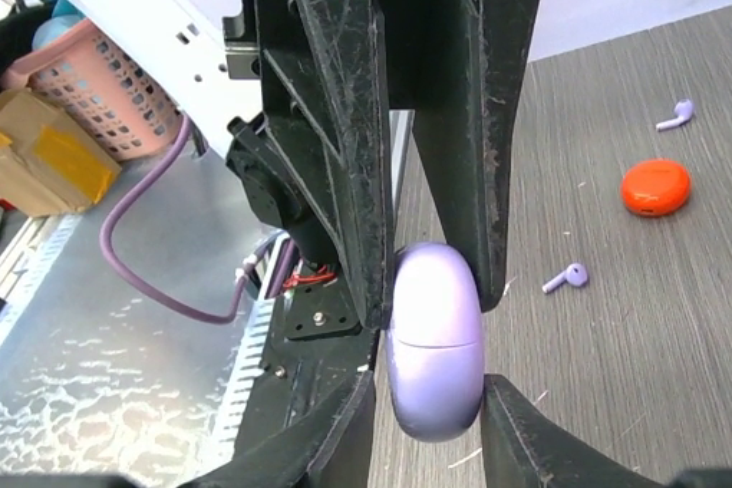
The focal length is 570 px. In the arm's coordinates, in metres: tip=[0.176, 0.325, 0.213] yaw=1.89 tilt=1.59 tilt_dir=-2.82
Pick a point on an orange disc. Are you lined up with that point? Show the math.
Orange disc: at (658, 184)
Spot straight below the gripper: (426, 383)
Error right in the image ≈ 0.124 m
Error up in the image ≈ 0.259 m
Image right, in the arm's axes = (cos(yaw), sin(yaw)) = (cos(1.89), sin(1.89)) = (-0.314, 0.949)
Image up, in the arm's axes = (-sin(yaw), cos(yaw)) = (-0.949, -0.314)
Move = error right × image right + error up × image up = 0.124 × (-0.314, 0.949) + 0.259 × (-0.949, -0.314) = (-0.285, 0.036) m
Goal = tip + move = (0.176, 0.325) + (-0.285, 0.036) = (-0.109, 0.361) m
Distance to move = √((-0.285)² + 0.036²) = 0.287 m
Lined up (within 0.02 m)? 0.287 ≥ 0.02, so no
